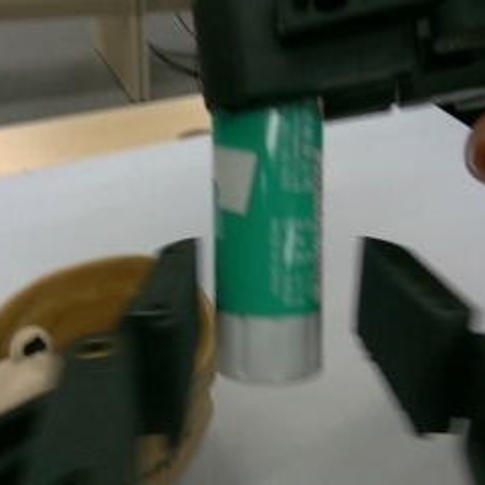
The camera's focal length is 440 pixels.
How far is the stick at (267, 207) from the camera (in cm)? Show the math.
True span: about 5.3 cm
Opposite edges: (267, 108), (267, 382)
Apparent span = 382 - 108 = 274 px
Depth = focal length * true span / apparent span = 440 * 5.3 / 274 = 8.5 cm
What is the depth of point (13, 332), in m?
0.15
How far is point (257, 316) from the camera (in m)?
0.09
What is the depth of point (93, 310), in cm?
17.4
